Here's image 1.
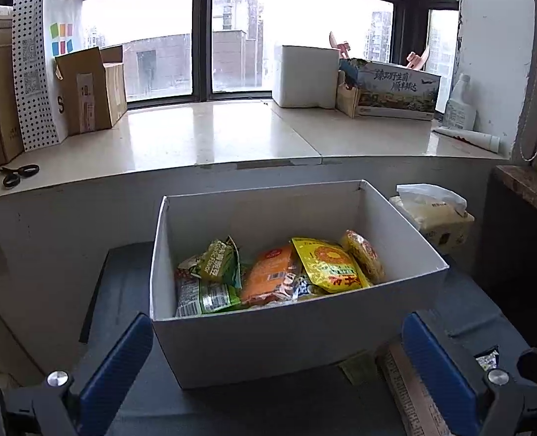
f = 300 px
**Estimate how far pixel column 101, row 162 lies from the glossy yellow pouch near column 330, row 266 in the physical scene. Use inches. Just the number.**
16.5

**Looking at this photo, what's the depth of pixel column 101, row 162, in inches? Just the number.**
18.6

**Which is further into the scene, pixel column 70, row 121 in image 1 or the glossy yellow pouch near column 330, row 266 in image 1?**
pixel column 70, row 121 in image 1

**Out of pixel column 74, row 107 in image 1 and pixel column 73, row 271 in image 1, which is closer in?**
pixel column 73, row 271 in image 1

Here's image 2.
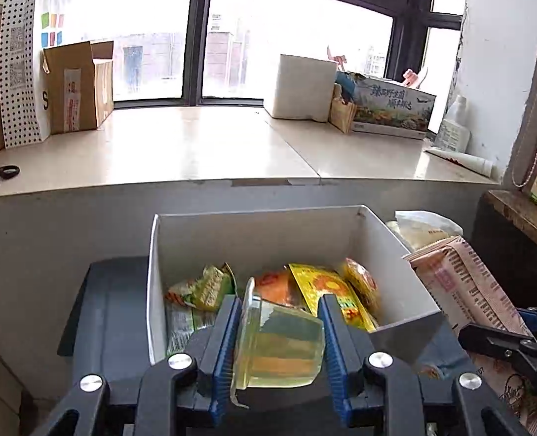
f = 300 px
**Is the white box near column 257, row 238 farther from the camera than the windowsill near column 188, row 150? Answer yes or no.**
No

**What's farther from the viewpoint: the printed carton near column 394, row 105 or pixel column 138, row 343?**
printed carton near column 394, row 105

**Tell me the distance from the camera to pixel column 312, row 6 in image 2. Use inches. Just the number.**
32.3

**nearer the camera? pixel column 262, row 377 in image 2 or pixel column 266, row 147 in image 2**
pixel column 262, row 377 in image 2

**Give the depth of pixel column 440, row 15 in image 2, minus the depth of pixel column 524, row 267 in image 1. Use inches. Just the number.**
-7.5

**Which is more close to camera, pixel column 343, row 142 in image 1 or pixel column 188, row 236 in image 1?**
pixel column 188, row 236 in image 1

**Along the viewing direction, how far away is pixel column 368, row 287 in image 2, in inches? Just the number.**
13.6

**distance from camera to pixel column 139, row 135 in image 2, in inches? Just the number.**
22.9

